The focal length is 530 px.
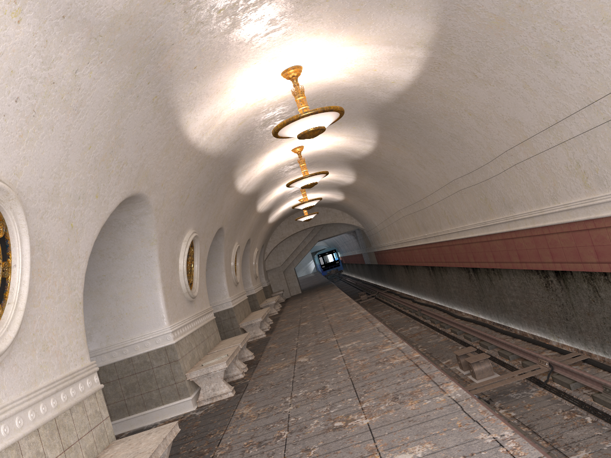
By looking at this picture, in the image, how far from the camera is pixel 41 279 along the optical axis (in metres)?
4.14

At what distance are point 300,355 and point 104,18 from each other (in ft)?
22.0

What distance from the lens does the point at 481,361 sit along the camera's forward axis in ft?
27.7

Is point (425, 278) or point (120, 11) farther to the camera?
point (425, 278)

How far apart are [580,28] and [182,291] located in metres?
6.62

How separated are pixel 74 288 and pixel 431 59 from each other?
4956mm

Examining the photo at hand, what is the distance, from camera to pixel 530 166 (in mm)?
7332

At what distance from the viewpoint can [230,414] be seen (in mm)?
6506

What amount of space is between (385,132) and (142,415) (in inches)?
265

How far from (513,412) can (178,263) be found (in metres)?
5.36

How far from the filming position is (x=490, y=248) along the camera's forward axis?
33.3 ft

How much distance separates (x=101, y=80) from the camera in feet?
13.8

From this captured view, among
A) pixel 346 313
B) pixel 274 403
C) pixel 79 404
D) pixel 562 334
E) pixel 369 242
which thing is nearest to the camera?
pixel 79 404

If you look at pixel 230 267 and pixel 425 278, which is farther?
pixel 425 278

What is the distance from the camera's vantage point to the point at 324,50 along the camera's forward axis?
6697 mm

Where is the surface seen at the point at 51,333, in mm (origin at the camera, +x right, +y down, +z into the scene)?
(-2024, 828, 4208)

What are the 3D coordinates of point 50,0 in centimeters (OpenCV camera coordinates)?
(-153, -137, 318)

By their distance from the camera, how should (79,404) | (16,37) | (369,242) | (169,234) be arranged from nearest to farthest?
(16,37) → (79,404) → (169,234) → (369,242)

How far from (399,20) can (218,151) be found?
3658mm

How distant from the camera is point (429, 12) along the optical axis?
18.4 ft

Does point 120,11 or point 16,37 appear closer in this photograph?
point 16,37

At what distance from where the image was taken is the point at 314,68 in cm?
723

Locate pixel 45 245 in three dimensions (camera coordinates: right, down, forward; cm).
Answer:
(-206, 13, 418)
